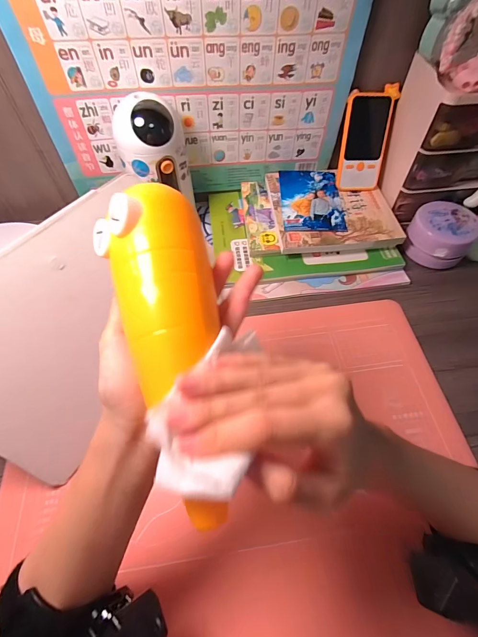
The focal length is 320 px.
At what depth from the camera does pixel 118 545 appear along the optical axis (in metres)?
0.201

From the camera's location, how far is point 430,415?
1.125 feet

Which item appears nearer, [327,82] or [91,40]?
[91,40]

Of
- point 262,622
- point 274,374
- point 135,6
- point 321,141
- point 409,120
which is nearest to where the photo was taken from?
point 274,374

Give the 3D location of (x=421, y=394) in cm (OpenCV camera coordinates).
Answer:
(20.3, 8.5, 35.6)

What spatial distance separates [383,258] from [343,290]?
0.252ft

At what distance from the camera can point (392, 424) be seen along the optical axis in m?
0.339

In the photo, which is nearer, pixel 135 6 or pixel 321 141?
pixel 135 6

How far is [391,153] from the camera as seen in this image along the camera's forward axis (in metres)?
0.461

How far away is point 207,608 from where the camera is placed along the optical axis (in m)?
0.256

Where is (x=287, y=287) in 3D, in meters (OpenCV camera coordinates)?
(0.066, -0.042, 0.437)

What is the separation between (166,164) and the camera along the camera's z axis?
0.386 m

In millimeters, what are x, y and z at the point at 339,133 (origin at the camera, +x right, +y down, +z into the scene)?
(143, -263, 456)

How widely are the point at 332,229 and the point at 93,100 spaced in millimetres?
344

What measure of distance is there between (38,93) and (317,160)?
1.235 ft

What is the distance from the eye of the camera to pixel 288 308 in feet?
1.375

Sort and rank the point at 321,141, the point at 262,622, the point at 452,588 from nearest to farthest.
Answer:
the point at 452,588
the point at 262,622
the point at 321,141

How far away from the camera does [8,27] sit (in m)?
0.330

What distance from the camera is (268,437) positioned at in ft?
0.448

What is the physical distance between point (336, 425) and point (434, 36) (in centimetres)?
46.1

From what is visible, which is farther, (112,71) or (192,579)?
(112,71)

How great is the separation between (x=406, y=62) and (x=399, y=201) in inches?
6.52

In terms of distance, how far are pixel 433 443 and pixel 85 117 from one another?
0.555m
